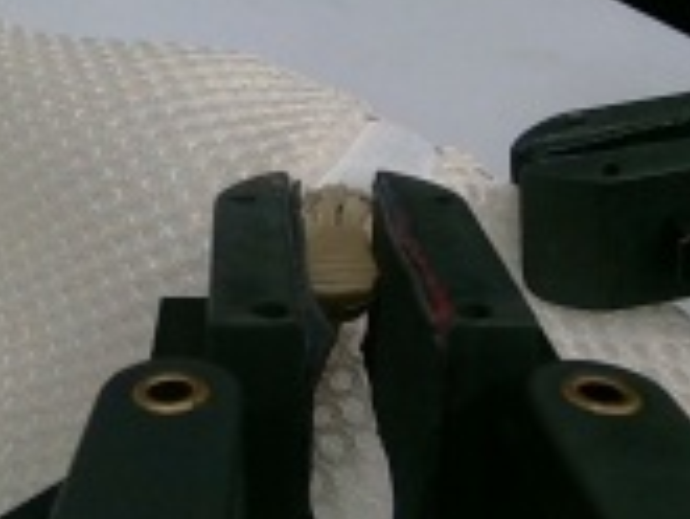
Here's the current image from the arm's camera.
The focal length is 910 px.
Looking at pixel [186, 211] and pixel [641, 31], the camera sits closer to pixel [186, 211].
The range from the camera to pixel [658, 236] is 5 inches.
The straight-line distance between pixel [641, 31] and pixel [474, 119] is 4 inches.
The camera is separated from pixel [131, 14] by 11 inches.
